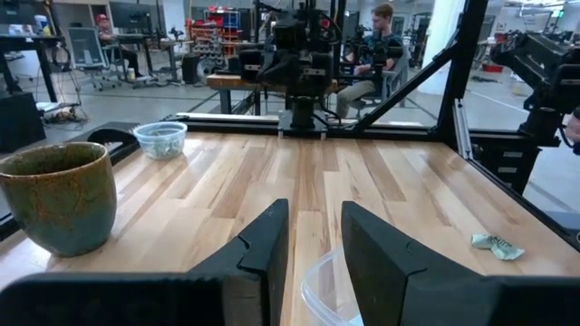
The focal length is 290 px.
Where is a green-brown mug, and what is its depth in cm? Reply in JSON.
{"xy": [57, 181], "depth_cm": 28.3}
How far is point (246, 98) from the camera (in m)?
2.180
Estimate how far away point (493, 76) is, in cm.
468.8
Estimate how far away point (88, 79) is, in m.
4.746
